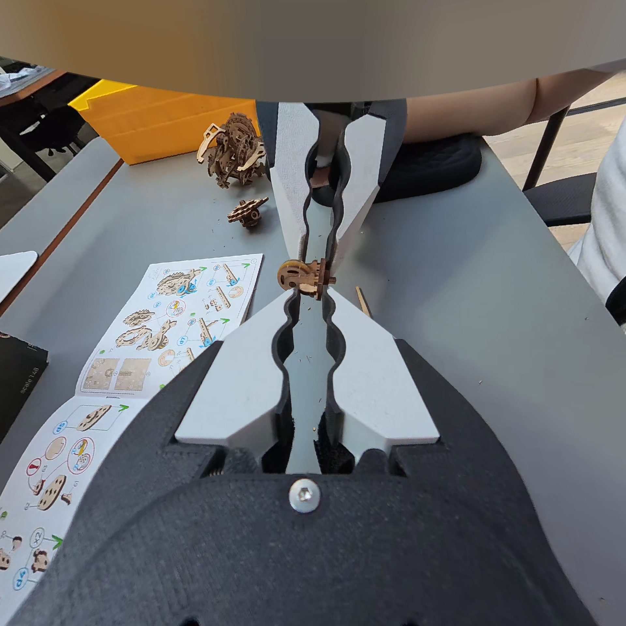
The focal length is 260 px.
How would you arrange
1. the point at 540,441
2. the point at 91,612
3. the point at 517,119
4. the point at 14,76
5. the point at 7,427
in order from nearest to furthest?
the point at 91,612 < the point at 540,441 < the point at 7,427 < the point at 517,119 < the point at 14,76

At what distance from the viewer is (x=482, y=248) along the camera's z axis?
0.223 metres

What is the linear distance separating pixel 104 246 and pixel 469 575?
45.7cm

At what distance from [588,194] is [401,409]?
516mm

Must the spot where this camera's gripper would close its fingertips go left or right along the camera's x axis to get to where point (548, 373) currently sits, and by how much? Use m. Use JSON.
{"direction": "right", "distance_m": 0.145}

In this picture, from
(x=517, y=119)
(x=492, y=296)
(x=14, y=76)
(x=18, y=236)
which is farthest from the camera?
(x=14, y=76)

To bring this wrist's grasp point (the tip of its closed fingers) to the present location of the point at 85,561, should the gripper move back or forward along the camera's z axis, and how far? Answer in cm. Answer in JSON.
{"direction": "back", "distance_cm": 10.7}

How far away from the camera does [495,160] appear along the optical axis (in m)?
0.281

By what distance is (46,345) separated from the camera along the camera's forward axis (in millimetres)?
270

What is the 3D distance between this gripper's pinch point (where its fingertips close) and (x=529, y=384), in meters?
0.145

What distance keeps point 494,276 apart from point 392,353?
0.170 metres

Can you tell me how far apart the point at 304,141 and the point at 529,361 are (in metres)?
0.195

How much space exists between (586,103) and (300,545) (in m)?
2.523

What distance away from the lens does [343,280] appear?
23.5cm

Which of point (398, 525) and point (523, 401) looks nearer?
point (398, 525)

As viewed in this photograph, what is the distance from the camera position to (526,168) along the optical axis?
133.5 centimetres

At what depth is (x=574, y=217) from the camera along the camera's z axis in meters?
0.364

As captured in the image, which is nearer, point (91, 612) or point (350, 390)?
point (91, 612)

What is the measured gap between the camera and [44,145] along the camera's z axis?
6.740 ft

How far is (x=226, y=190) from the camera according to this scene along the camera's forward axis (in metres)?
0.368

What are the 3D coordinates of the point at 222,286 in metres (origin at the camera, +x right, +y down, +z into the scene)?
(-0.090, -0.027, 0.263)

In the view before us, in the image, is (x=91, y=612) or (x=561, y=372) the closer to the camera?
(x=91, y=612)

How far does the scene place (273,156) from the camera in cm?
15.3

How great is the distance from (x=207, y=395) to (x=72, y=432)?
20.3 centimetres

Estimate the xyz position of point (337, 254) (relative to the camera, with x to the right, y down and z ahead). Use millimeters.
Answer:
(15, -36, 160)

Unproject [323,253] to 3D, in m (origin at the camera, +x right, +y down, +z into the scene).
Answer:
(0.011, -0.059, 0.260)

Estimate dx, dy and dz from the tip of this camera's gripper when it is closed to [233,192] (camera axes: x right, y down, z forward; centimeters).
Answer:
(-10.8, -15.1, 20.7)
